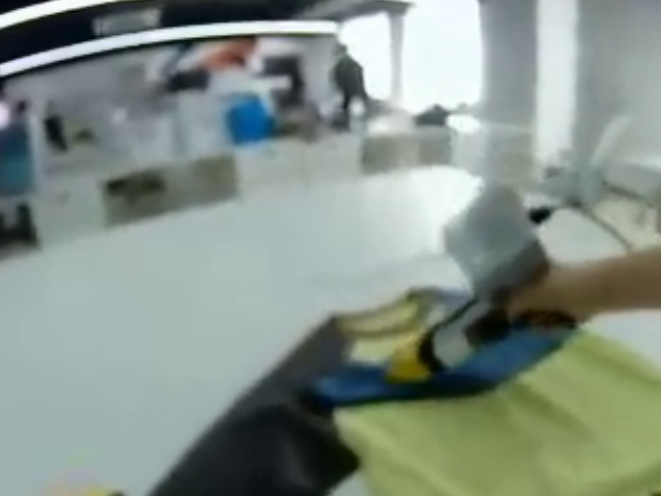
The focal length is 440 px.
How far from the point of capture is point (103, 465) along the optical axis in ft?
1.02

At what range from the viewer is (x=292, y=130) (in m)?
2.68

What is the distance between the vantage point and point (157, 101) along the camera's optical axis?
5.95 meters

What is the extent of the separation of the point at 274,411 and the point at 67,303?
0.46m

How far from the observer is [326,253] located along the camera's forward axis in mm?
740

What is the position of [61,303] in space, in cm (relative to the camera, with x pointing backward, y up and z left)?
(-62.1, -7.1, 43.9)

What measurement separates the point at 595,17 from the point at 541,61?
148.0 cm

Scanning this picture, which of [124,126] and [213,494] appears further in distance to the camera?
[124,126]

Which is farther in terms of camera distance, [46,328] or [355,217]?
[355,217]

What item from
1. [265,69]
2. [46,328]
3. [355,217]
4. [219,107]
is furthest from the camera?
[265,69]

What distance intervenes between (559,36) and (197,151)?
153.51 inches

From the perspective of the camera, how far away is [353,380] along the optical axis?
404 mm

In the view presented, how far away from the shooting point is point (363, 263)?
0.69 metres

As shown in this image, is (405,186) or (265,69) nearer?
(405,186)

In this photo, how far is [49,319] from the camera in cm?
57.0

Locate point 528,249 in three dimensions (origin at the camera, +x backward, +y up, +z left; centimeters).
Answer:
(-30.8, 0.2, -14.6)

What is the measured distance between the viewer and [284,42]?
19.957ft

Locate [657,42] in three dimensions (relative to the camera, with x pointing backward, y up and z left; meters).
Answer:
(-3.651, 2.550, -3.560)

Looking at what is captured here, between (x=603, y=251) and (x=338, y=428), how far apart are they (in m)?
0.63

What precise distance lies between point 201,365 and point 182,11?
6436mm

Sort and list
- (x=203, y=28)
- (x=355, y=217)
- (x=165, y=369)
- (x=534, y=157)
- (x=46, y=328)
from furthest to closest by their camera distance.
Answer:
(x=203, y=28)
(x=534, y=157)
(x=355, y=217)
(x=46, y=328)
(x=165, y=369)

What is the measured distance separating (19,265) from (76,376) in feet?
1.91

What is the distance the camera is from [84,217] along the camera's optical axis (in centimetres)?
212.2
